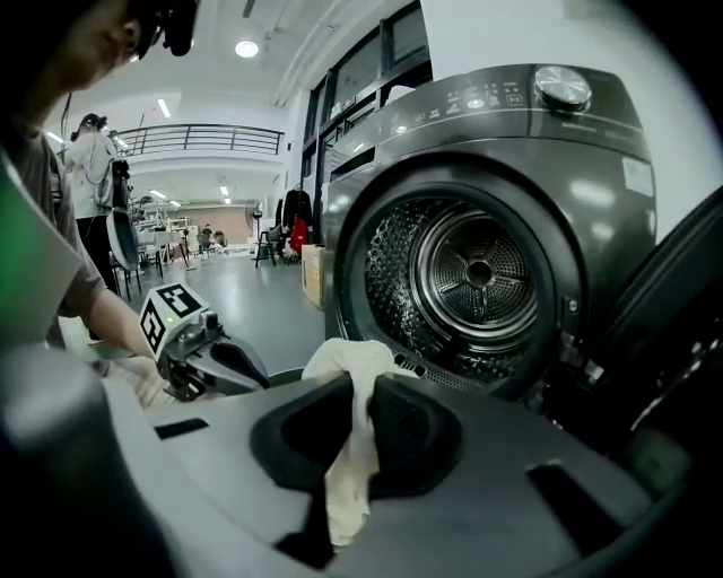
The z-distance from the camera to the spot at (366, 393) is 3.8 inches.
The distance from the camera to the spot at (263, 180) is 155.5 inches.
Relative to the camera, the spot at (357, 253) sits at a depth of 15.5 inches.
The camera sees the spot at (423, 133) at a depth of 7.4 inches.
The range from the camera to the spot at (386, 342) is 15.9 inches.
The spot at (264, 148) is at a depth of 134.5 inches.
